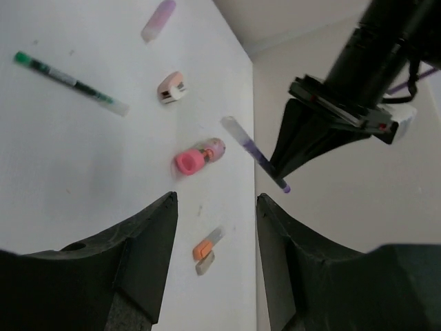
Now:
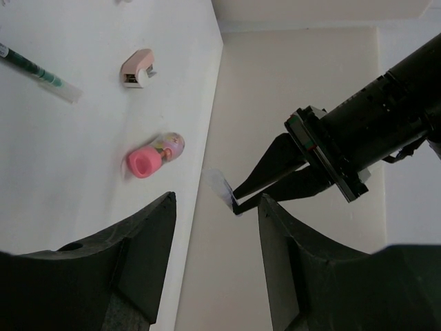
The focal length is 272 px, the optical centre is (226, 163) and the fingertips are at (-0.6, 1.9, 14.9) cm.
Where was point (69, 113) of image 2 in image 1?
[121, 124]
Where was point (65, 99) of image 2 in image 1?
[116, 113]
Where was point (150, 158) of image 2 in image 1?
[194, 157]
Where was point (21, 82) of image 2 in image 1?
[84, 102]
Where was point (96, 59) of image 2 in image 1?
[136, 83]
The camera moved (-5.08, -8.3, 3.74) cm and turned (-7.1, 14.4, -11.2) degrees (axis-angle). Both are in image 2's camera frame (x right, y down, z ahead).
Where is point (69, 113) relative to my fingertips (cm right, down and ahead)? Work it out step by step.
Match in image 1: (121, 124)
Lens distortion: small
Without the rotation = (121, 124) rotated by (7.1, -14.4, 11.2) degrees = (43, 50)
Shift in y = 50 - 113 = -63 px
Pixels from centre = 50 - 163 = -113 px
Depth = (focal length * move down - pixels from centre * move ahead) / shift = (272 * (-8.3) - (-113) * 3.74) / (-63) = (-2257.6 - (-422.62)) / (-63) = -1834.98 / (-63) = 29.1 cm
Right of the camera: about -16.9 cm
Down from the camera: about -5.5 cm
From the fingertips = (right, down, depth) - fingertips = (-16.9, -5.5, 29.1) - (-0.6, 1.9, 14.9) = (-16.3, -7.4, 14.2) cm
Between the fingers? no
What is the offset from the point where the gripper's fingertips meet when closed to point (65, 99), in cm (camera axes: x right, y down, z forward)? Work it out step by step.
Match in image 1: (116, 113)
Lens distortion: small
Without the rotation = (116, 113) rotated by (7.1, -14.4, 11.2) degrees = (38, 35)
Shift in y = 35 - 99 = -64 px
Pixels from centre = 35 - 163 = -128 px
Depth = (focal length * move down - pixels from centre * move ahead) / shift = (272 * (-8.3) - (-128) * 3.74) / (-64) = (-2257.6 - (-478.72)) / (-64) = -1778.88 / (-64) = 27.8 cm
Right of the camera: about -16.7 cm
Down from the camera: about -6.6 cm
From the fingertips = (right, down, depth) - fingertips = (-16.7, -6.6, 27.8) - (-0.6, 1.9, 14.9) = (-16.1, -8.5, 12.9) cm
Between the fingers? no
